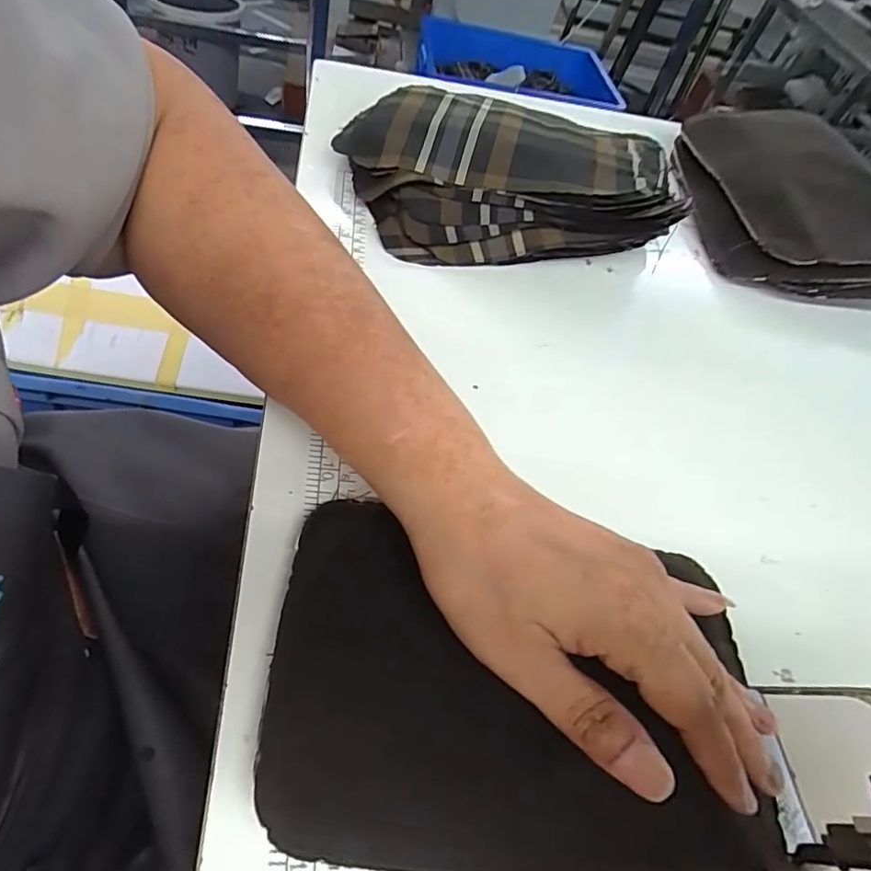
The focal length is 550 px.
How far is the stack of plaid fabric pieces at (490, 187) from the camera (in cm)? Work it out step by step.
Edge pixels: (354, 182), (684, 182)
Real size ≈ 23.4 cm
Apparent size = 684 − 354 = 330 px
Distance from the camera = focal length × real size / apparent size = 550 × 23.4 / 330 = 39.0 cm
